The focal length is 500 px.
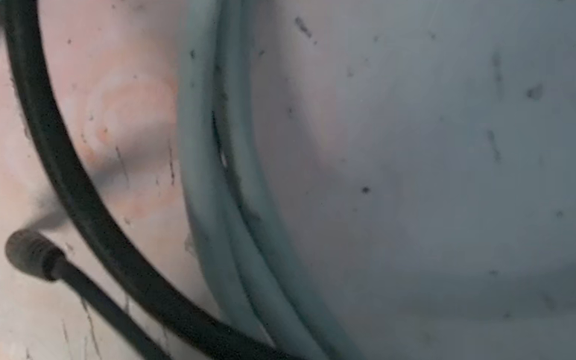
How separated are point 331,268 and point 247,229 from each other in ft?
0.077

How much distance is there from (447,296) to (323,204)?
0.094 ft

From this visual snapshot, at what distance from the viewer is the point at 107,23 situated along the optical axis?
107 millimetres

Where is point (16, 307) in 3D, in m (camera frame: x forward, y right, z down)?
(0.109, -0.064, 0.029)

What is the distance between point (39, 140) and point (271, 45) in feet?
0.176

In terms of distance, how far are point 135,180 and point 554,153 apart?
81mm

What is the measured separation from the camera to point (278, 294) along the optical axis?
9.5 cm

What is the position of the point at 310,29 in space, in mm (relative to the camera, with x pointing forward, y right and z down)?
(109, 3, -29)

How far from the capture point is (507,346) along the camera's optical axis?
0.371ft

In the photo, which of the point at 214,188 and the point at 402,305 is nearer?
the point at 214,188

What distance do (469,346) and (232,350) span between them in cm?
5.3

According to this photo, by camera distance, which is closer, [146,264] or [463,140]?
[146,264]

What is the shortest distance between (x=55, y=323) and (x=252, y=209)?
5.6 cm

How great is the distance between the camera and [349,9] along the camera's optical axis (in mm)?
109

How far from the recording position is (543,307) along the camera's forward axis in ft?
0.371

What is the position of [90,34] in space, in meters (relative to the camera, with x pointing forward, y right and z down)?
(0.107, -0.044, -0.031)

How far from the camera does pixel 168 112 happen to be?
0.108 m

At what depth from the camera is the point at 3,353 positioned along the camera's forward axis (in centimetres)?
10.9

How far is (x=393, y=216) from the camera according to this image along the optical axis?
0.365ft

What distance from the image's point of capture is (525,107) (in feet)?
0.366

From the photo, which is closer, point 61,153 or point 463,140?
point 61,153
